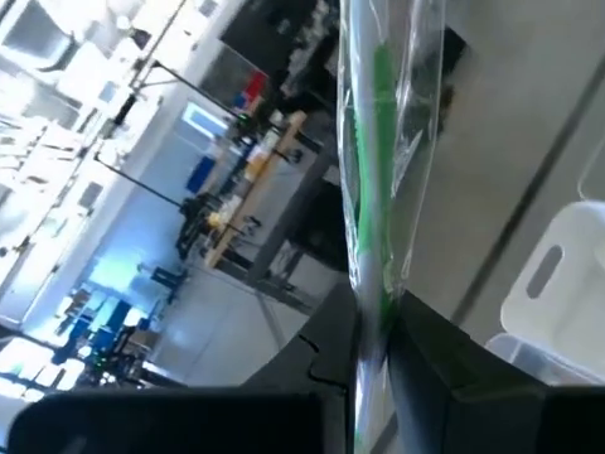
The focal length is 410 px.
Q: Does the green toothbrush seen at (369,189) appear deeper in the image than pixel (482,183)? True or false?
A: false
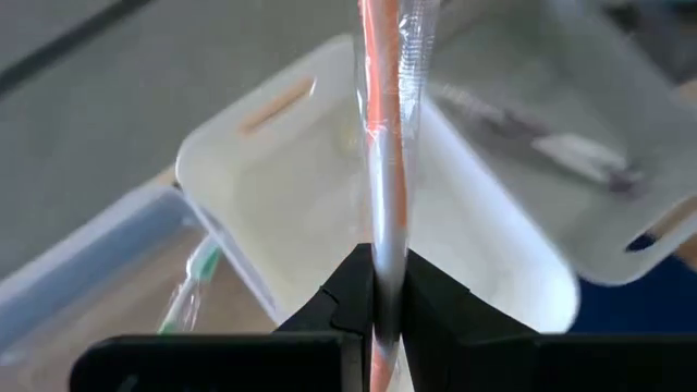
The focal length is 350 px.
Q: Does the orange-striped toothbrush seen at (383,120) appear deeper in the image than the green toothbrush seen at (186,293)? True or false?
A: false
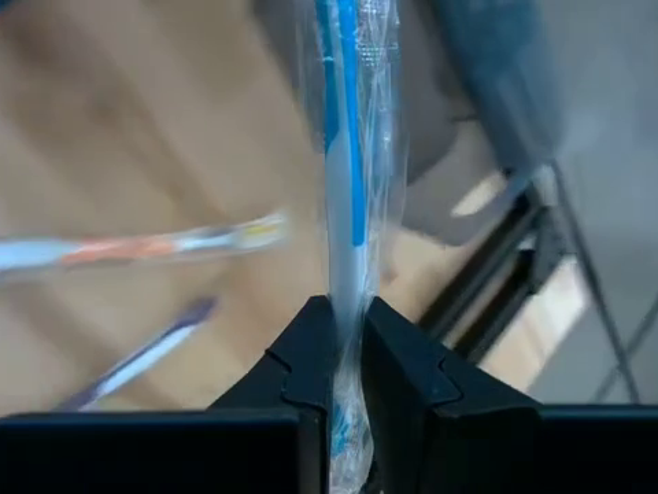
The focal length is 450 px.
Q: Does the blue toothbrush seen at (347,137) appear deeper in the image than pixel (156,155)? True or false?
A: false
